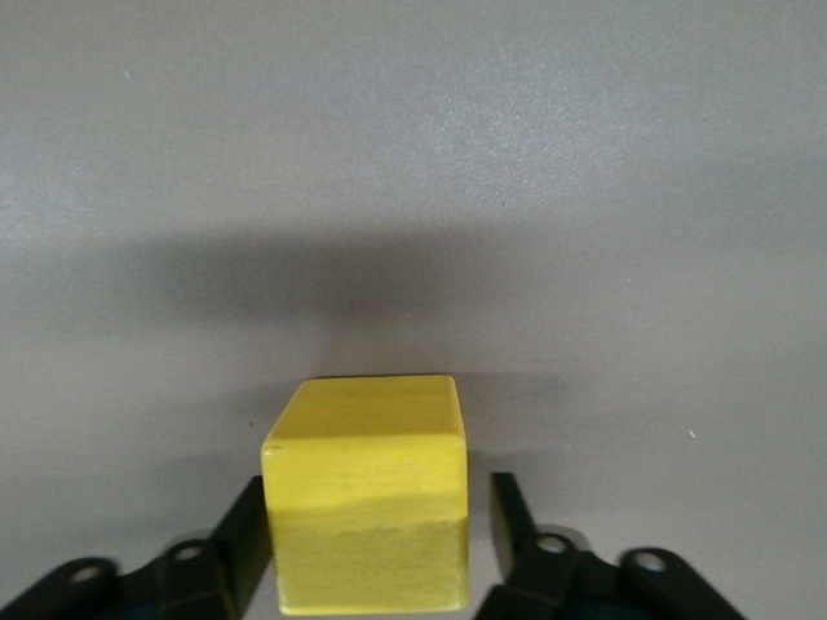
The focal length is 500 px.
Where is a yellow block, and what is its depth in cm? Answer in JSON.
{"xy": [363, 455], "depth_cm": 11.8}
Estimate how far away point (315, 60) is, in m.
0.143
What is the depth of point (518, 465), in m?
0.169
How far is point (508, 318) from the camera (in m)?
0.159
